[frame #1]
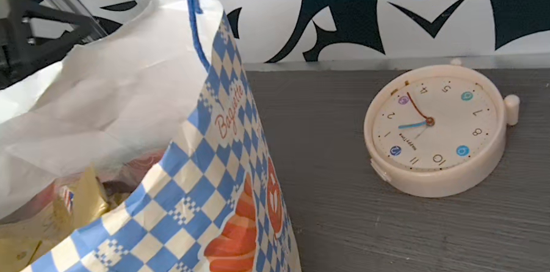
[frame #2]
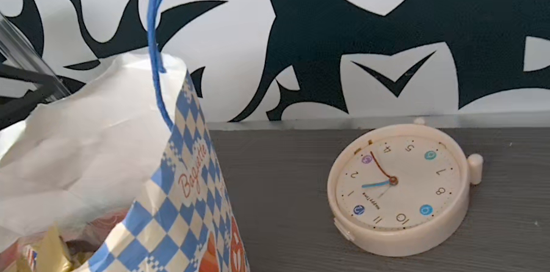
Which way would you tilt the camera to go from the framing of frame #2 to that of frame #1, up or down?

Down.

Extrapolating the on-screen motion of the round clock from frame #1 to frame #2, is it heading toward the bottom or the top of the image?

The bottom.

